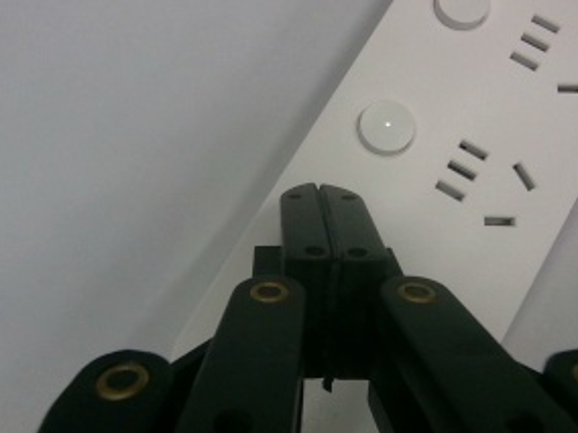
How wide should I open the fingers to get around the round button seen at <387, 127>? 1.5 cm
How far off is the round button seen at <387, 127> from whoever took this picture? 11.4 cm
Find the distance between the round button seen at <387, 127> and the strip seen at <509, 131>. 3.2 cm
